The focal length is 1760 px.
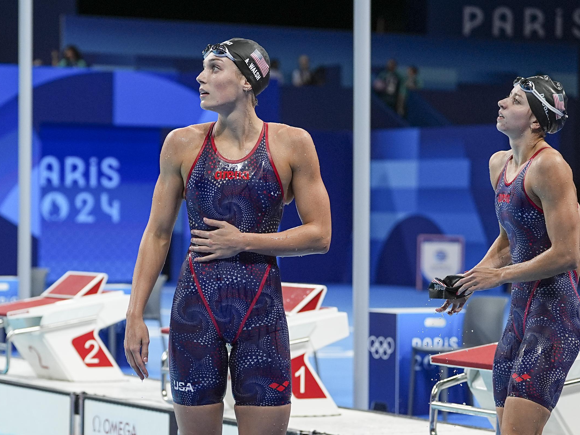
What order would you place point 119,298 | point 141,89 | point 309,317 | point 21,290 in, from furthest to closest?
1. point 141,89
2. point 21,290
3. point 119,298
4. point 309,317

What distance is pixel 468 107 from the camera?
31.0 m

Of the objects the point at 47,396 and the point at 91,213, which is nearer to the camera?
the point at 47,396

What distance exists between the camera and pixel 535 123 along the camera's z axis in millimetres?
5522

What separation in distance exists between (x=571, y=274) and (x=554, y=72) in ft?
103

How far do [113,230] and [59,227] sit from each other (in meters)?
0.87

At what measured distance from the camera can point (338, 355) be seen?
17.5m

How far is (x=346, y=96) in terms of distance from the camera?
103ft

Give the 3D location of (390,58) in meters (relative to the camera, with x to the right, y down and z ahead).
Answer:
(1.98, -3.15, 34.88)

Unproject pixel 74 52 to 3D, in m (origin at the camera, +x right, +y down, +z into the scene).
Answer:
(-3.02, -2.32, 24.71)

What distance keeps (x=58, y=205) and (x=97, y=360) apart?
11.6m

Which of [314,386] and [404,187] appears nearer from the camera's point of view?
[314,386]

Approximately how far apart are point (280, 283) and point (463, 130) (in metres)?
24.8

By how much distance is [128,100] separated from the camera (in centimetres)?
2252

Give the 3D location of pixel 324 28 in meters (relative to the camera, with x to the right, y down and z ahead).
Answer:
(0.79, -4.30, 40.00)

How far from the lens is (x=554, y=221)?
5.23 metres

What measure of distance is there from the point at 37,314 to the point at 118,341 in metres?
4.91

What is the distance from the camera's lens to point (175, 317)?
15.3ft

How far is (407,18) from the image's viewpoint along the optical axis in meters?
38.4

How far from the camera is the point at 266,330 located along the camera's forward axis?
4.62 m

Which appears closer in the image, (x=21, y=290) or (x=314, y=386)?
(x=314, y=386)

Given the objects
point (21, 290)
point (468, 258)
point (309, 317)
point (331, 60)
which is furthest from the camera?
point (331, 60)

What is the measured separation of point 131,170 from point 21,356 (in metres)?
10.8
